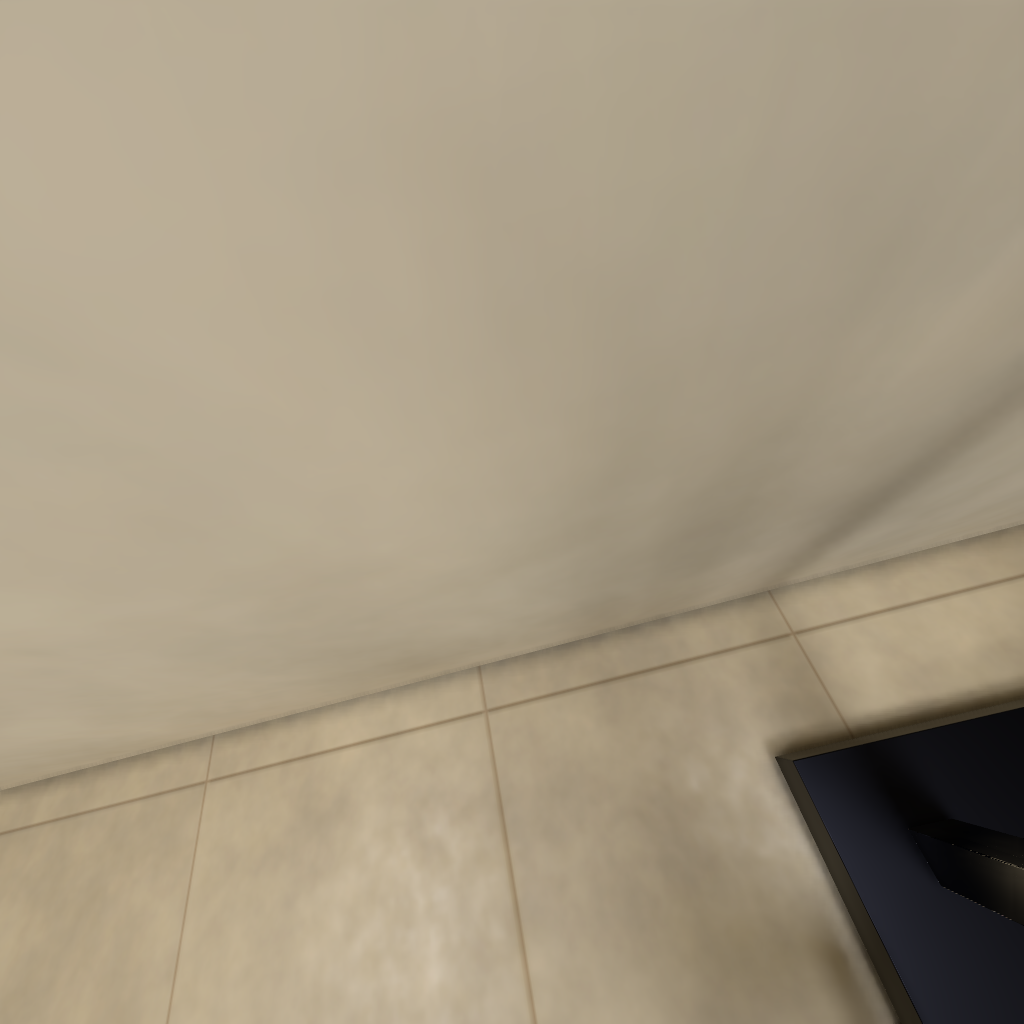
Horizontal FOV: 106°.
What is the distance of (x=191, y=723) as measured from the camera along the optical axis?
31.41 inches

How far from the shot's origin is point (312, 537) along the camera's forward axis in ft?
0.995

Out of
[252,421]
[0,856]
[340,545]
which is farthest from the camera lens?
[0,856]

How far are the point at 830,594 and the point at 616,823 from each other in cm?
66.9

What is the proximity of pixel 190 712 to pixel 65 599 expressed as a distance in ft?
1.857

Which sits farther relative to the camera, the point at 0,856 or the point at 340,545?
the point at 0,856

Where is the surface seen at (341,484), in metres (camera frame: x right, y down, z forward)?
(-0.114, -0.018, 0.257)

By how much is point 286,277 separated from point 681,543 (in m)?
0.480

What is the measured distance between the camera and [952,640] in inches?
30.45

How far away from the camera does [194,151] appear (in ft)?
0.376

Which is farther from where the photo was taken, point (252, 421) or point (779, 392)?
point (779, 392)

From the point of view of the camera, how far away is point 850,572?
867 mm

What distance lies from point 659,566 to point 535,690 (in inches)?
19.18

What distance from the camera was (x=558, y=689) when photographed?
2.848ft

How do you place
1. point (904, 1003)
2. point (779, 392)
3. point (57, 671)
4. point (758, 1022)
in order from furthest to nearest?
point (758, 1022) > point (904, 1003) > point (57, 671) > point (779, 392)

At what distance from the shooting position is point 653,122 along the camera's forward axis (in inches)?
5.16

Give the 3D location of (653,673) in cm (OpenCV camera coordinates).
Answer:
(31.4, 35.8, 84.7)

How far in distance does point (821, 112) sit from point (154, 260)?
245 millimetres

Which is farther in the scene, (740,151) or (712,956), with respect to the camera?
(712,956)

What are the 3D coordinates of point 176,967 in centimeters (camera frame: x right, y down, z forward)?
(-67.0, 91.0, 76.3)

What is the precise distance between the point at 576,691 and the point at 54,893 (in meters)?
1.271

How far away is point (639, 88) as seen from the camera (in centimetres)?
12.3

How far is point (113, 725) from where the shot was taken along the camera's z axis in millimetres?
676
